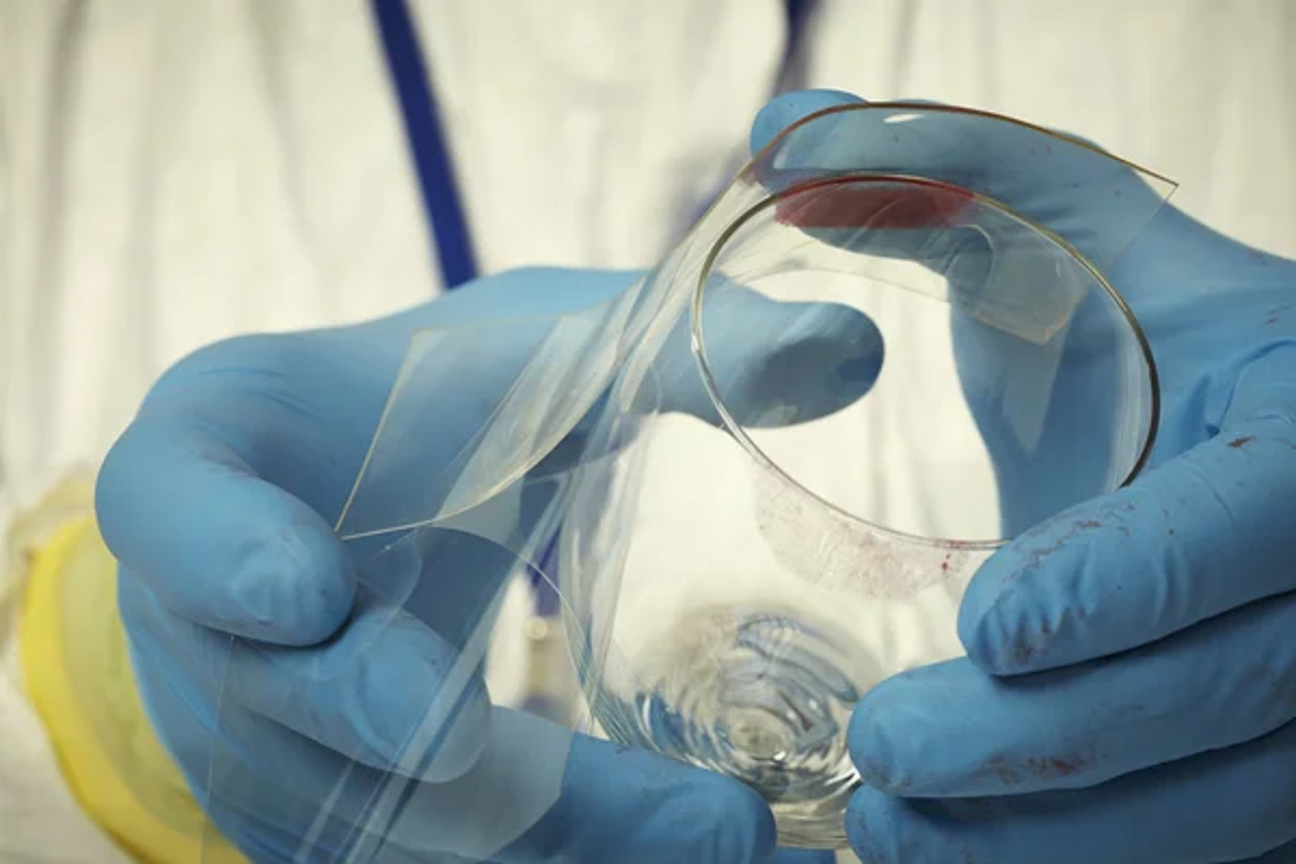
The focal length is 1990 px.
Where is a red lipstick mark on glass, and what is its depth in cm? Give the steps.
Position in the image: (871, 206)
Edges: (774, 206), (970, 199)
Size in the image = sqrt((970 - 774)**2 + (206 - 199)**2) = 196 px
Real size ~ 2.9 cm
Depth = focal length * real size / size in the image = 1990 * 2.9 / 196 = 29.4 cm
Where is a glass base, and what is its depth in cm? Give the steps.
Position in the image: (754, 716)
Edges: (659, 649), (856, 785)
Size in the image = sqrt((856 - 659)**2 + (785 - 649)**2) = 239 px
Real size ~ 3.5 cm
Depth = focal length * real size / size in the image = 1990 * 3.5 / 239 = 29.1 cm
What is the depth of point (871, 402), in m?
0.325
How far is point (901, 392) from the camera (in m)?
0.326
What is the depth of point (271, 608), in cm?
27.0
